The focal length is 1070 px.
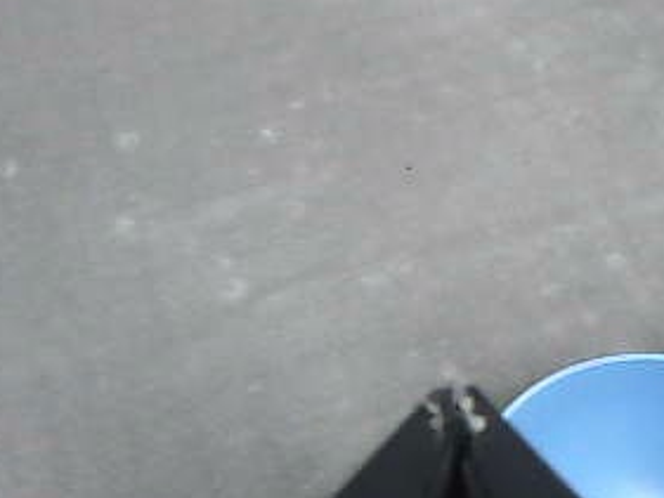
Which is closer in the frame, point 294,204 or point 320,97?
point 294,204

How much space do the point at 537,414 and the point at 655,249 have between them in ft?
0.621

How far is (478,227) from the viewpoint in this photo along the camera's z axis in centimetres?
59.4

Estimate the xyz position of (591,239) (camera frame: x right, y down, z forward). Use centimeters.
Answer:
(14.3, -0.5, 58.2)

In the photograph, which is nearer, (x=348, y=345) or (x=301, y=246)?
(x=348, y=345)

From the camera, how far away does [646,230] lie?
0.584 meters

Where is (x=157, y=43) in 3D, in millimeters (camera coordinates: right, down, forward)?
(-117, -139, 738)

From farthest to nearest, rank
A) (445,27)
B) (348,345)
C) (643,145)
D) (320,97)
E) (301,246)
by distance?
(445,27), (320,97), (643,145), (301,246), (348,345)

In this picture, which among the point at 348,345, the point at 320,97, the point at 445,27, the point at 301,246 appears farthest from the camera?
the point at 445,27

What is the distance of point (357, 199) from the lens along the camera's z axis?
0.617m

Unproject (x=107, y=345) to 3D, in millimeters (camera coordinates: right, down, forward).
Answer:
(-110, 48, 550)

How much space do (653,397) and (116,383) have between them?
25.4cm

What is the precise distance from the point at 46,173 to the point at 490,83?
0.912 feet

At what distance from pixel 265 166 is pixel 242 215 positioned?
4.4 centimetres

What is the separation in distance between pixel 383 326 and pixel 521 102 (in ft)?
0.679

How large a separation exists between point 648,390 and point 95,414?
0.255m

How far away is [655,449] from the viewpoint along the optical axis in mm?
443

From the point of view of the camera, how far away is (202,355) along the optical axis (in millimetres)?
541

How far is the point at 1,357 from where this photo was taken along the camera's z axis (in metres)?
0.549

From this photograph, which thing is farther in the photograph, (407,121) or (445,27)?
(445,27)

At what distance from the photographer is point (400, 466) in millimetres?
108

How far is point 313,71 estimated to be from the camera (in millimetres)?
708

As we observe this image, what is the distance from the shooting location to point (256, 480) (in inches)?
19.18
